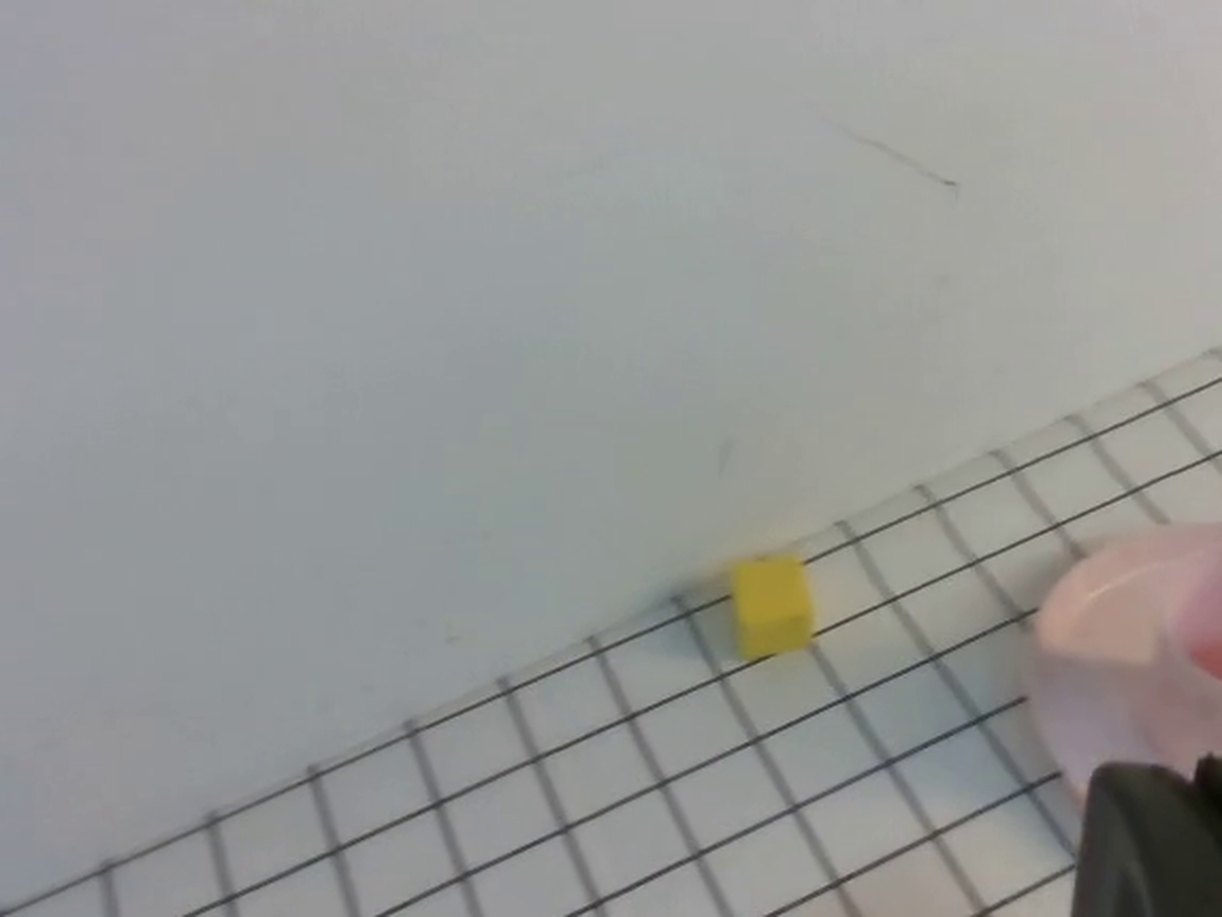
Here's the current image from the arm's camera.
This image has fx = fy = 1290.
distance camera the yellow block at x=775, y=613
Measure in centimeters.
Its depth is about 64.5 centimeters.
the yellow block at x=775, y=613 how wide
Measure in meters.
I'd estimate 0.037 meters.
